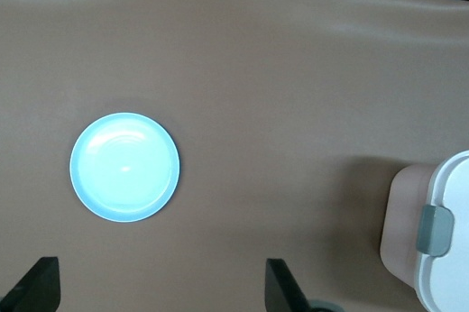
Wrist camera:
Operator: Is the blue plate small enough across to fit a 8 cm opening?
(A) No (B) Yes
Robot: (A)
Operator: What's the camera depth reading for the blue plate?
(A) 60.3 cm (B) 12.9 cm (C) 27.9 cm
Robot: (A)
